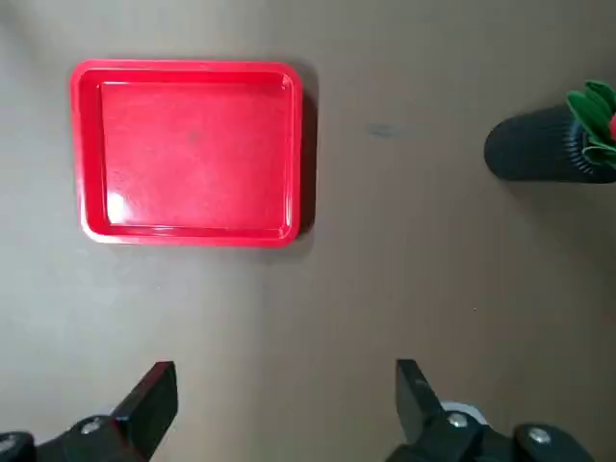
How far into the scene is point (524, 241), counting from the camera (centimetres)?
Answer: about 58.4 centimeters
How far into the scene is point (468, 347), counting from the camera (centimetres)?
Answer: about 61.2 centimeters
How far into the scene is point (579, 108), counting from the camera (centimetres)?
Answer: about 32.1 centimeters
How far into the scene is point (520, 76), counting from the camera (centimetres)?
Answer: about 54.5 centimeters
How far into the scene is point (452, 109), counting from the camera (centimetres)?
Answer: about 55.4 centimeters
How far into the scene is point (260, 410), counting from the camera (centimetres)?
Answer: about 63.3 centimeters
